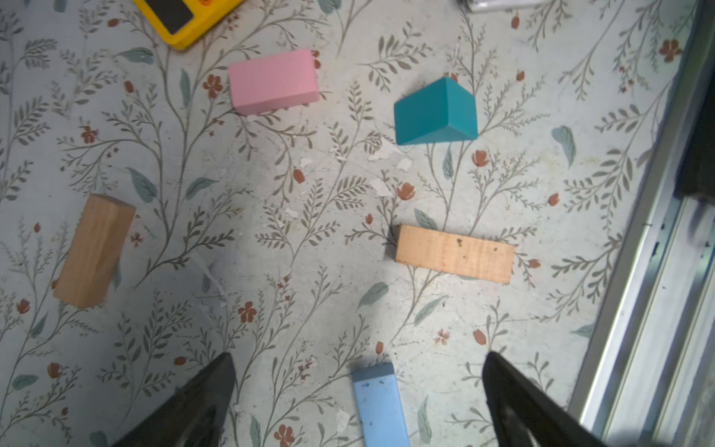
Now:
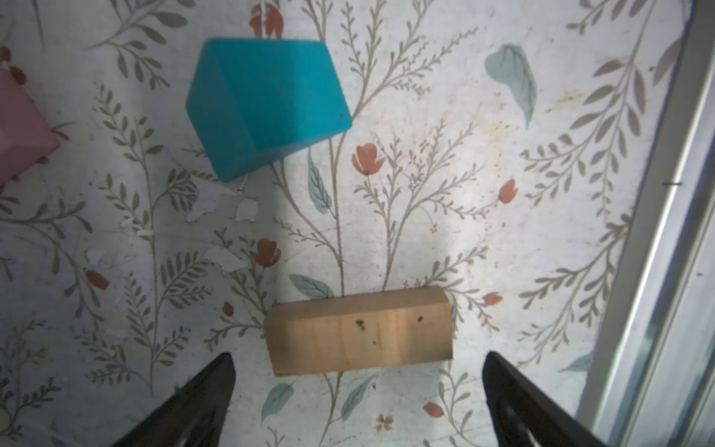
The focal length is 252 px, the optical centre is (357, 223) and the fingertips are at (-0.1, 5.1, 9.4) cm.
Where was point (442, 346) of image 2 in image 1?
[504, 272]
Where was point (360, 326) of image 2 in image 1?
[459, 243]
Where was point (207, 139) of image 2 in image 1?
[404, 120]
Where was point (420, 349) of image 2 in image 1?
[490, 270]
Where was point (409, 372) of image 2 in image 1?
[470, 300]
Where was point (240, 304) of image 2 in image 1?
[377, 218]
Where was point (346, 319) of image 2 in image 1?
[451, 236]
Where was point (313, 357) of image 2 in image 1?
[424, 255]
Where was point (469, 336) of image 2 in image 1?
[515, 286]
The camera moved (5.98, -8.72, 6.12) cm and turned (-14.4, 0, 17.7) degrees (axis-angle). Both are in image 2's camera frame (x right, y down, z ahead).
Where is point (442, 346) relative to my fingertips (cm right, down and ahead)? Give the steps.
In image 1: (504, 272)
Lens distortion: small
With the camera's turn undone = (504, 272) rotated by (14.4, 0, -17.7) degrees = (503, 162)
Disparity in y = 162 - 346 = -184 px
Pixels from centre = 162 - 223 = -61 px
Depth = (focal length * move down - pixels from centre * move ahead) / disparity = (252 * (-8.72) - (-61) * 6.12) / (-184) = (-2197.44 - (-373.32)) / (-184) = -1824.12 / (-184) = 9.9 cm
Right of the camera ≈ 3.3 cm
Down from the camera ≈ 4.6 cm
From the fingertips = (right, down, depth) - fingertips = (3.3, 4.6, 9.9) - (-0.1, 5.1, 9.4) = (3.4, -0.5, 0.5) cm
Between the fingers? maybe
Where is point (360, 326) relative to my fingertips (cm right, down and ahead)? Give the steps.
In image 1: (459, 243)
Lens distortion: small
With the camera's turn undone = (459, 243) rotated by (14.4, 0, -17.7) degrees = (453, 147)
Disparity in y = 147 - 326 = -179 px
Pixels from centre = 147 - 223 = -76 px
Depth = (focal length * move down - pixels from centre * move ahead) / disparity = (252 * (-8.72) - (-76) * 6.12) / (-179) = (-2197.44 - (-465.12)) / (-179) = -1732.32 / (-179) = 9.7 cm
Right of the camera ≈ 0.1 cm
Down from the camera ≈ 3.7 cm
From the fingertips = (right, down, depth) - fingertips = (0.1, 3.7, 9.7) - (-0.1, 5.1, 9.4) = (0.2, -1.4, 0.3) cm
Between the fingers? maybe
